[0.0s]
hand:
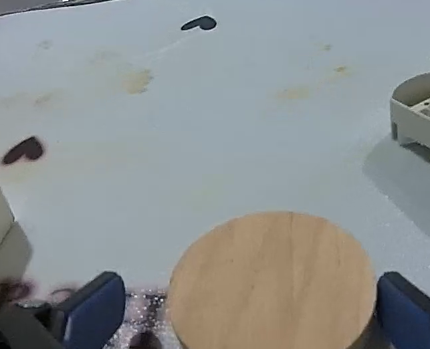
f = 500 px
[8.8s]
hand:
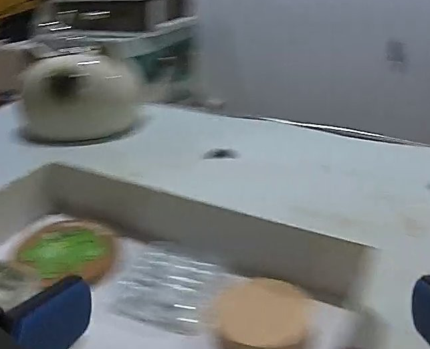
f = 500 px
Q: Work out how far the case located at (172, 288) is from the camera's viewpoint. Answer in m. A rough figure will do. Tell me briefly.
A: The case located at (172, 288) sits about 0.36 m away.
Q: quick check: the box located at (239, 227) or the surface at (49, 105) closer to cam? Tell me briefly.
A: The box located at (239, 227) is closest.
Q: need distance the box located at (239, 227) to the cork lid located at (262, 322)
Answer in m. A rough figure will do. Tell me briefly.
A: Somewhere around 0.08 m.
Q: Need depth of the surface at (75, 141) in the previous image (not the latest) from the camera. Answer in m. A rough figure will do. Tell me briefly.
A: 0.27 m or so.
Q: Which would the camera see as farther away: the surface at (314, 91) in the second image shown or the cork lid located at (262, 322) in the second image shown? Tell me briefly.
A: That's the surface at (314, 91) in the second image shown.
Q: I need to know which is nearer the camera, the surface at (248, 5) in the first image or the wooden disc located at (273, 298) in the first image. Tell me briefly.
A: The wooden disc located at (273, 298) in the first image is nearer.
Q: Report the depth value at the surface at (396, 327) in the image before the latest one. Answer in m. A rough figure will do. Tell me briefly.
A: The depth is 0.12 m.
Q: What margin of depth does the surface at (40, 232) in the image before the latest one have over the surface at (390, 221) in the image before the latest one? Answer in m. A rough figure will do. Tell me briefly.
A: 0.03 m, approximately.
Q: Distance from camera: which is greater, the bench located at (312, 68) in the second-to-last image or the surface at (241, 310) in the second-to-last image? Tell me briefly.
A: The bench located at (312, 68) in the second-to-last image is further away.
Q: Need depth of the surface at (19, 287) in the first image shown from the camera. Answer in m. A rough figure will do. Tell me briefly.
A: It's roughly 0.19 m from the lens.
